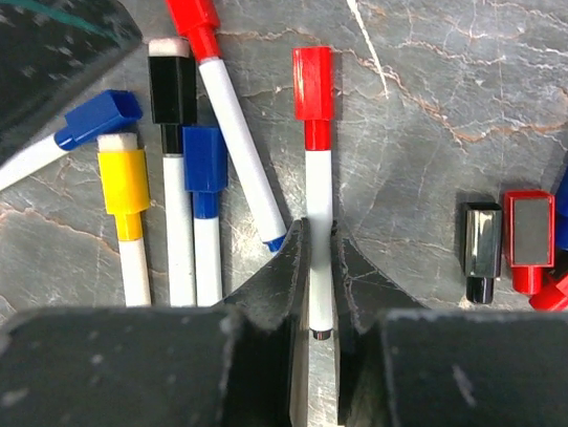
Prompt: How long is the blue cap located at (111, 110) in reality (mm)? Digits only.
Response: 35

Prompt: Estimate how far from the lens the yellow cap located at (121, 165) is. Measure in mm. Digits only.
Response: 151

Prompt: I'm curious how wide the blue cap located at (111, 110) is. Measure in mm. Digits only.
Response: 13

Prompt: Estimate the distance that separates the yellow cap located at (121, 165) and the blue cap located at (111, 110). Measure in mm. Digits only.
Response: 20

Prompt: how big is the yellow cap located at (121, 165) lengthwise
Measure in mm. Digits only.
Response: 41

